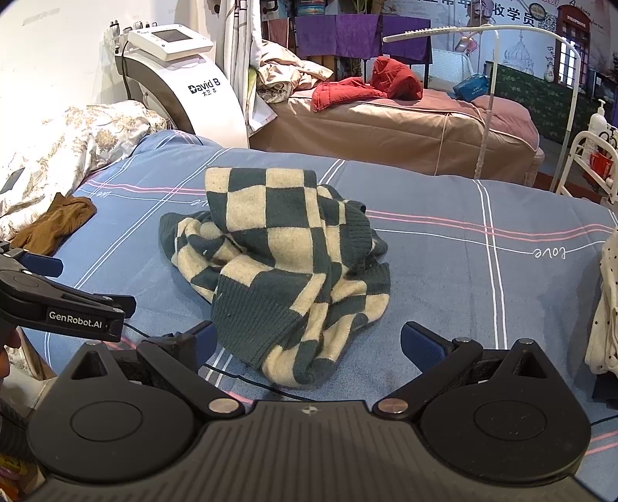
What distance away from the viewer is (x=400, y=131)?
1069 millimetres

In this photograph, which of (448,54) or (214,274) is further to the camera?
(448,54)

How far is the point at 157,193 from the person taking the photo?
22.37 inches

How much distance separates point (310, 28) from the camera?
1.655 meters

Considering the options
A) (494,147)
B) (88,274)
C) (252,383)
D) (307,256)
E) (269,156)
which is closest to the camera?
(252,383)

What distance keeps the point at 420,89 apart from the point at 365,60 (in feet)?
2.982

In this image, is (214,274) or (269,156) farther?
(269,156)

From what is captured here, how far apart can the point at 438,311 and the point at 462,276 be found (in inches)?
2.81

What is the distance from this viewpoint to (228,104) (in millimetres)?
1071

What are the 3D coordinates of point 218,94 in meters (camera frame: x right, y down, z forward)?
(-0.389, -0.658, 1.012)

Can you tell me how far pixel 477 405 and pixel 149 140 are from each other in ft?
3.259

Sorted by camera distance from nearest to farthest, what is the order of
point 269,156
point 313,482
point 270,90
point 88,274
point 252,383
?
point 313,482 → point 252,383 → point 88,274 → point 269,156 → point 270,90

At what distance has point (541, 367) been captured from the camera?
0.199ft

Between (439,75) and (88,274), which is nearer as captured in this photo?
(88,274)

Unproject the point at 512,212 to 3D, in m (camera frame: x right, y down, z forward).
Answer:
(0.369, -0.076, 0.433)

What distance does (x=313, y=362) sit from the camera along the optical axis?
243 millimetres

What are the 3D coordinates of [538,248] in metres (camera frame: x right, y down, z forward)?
(0.365, -0.008, 0.360)

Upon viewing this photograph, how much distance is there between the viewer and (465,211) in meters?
0.447

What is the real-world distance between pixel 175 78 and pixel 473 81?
1.447 meters

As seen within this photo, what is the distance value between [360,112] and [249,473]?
1243 mm

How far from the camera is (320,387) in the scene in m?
0.258

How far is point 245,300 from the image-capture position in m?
0.286

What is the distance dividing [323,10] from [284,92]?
5.283 feet
